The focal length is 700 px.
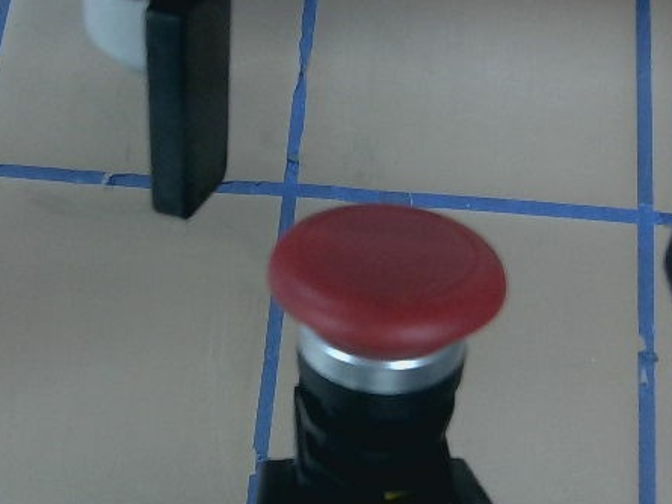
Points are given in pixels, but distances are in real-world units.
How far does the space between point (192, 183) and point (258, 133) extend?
14.74 inches

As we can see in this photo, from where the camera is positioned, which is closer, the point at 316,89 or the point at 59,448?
the point at 59,448

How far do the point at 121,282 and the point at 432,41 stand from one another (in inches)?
11.05

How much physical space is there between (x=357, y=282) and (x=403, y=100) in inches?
16.09

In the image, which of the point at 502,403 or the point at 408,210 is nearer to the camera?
the point at 408,210

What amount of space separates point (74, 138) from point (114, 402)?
19.3 centimetres

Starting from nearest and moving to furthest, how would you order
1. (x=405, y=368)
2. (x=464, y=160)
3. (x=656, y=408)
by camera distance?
(x=405, y=368), (x=656, y=408), (x=464, y=160)

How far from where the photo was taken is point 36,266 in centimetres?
48.2

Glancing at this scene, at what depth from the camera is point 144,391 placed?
0.46 m

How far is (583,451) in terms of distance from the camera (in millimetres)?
440

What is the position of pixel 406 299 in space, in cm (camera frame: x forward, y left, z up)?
(10.8, -1.1, -0.7)

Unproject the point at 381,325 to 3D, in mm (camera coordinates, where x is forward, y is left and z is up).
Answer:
(105, -7, -11)

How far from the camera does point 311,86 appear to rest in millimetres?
506

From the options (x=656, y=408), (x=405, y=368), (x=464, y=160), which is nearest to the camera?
(x=405, y=368)

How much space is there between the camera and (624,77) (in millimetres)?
498

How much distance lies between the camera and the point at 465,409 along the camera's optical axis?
17.66 inches

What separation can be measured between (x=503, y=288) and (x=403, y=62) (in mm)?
419

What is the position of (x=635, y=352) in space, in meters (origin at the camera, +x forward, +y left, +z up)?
(0.453, -0.190, -0.064)

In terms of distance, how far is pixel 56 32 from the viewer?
52.5cm

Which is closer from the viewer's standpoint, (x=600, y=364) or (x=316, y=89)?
(x=600, y=364)

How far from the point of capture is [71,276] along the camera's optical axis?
0.48 m

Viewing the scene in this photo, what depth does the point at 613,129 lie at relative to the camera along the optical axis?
0.49 m

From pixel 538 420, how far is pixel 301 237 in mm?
368
